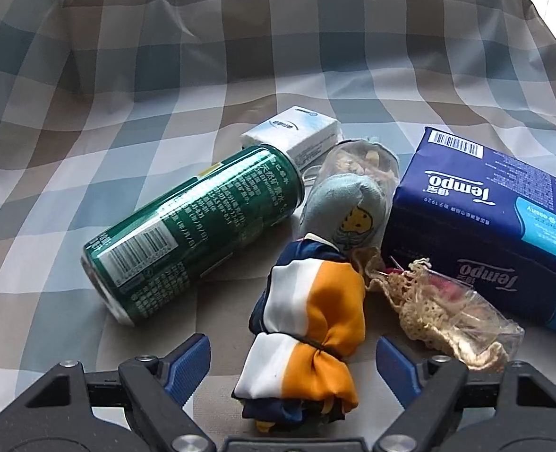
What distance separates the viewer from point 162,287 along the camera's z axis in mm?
180

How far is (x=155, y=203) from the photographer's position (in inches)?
7.57

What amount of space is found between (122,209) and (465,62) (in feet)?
1.574

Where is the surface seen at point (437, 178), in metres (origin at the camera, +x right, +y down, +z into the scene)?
(0.090, -0.028, 0.185)

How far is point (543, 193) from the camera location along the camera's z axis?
7.02 inches

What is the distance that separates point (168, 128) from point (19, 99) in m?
0.228

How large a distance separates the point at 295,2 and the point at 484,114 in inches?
11.00

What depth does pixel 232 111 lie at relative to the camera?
379 millimetres

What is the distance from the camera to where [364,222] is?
0.575 feet

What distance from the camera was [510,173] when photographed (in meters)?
0.190

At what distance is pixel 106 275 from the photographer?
163 mm

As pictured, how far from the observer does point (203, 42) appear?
410 millimetres

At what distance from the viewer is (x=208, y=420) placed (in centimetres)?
15.5

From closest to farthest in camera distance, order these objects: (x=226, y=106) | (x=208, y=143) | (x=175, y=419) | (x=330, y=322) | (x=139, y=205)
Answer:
(x=175, y=419) → (x=330, y=322) → (x=139, y=205) → (x=208, y=143) → (x=226, y=106)

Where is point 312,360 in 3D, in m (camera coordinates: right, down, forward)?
(0.014, 0.053, 0.131)

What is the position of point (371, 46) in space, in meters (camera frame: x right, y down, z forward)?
(0.122, -0.247, 0.423)

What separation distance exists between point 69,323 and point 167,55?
35.6 cm

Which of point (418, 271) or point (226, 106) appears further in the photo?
point (226, 106)

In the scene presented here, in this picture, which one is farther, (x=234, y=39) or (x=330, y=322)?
(x=234, y=39)

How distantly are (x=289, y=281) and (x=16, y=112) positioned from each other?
43.8cm

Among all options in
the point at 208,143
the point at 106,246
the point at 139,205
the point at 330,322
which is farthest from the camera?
the point at 208,143

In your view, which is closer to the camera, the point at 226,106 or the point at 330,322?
the point at 330,322

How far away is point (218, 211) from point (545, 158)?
352 millimetres
